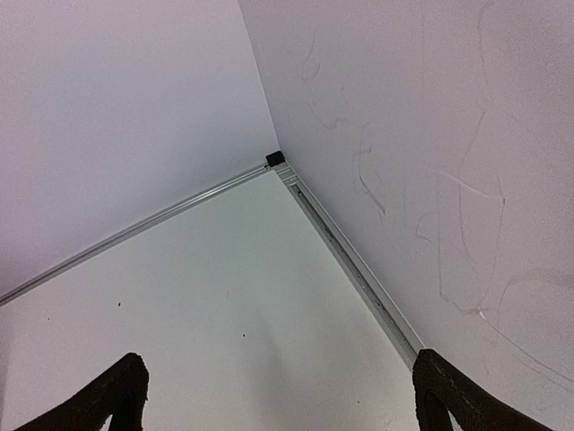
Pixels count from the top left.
Q1. Find the distance between the spot at [446, 74] and the camera. Roughly is fine.
A1. 125 mm

Q2. Which is nearer to the camera, would you say: the spot at [50, 223] or the spot at [465, 30]?
A2. the spot at [465, 30]

Q3. Estimate the camera's range to the spot at [284, 240]. Roughly is fine.
A3. 411 mm

Q4. Distance of the spot at [446, 74] relative to the spot at [284, 240]? Roughly is fine.
A4. 312 mm

Q5. Compute the depth of the spot at [103, 130] in camera coordinates. Roughly is fine.
A5. 427 mm

Q6. Need the closer of the spot at [343, 80] and the spot at [244, 224] to the camera.
A6. the spot at [343, 80]

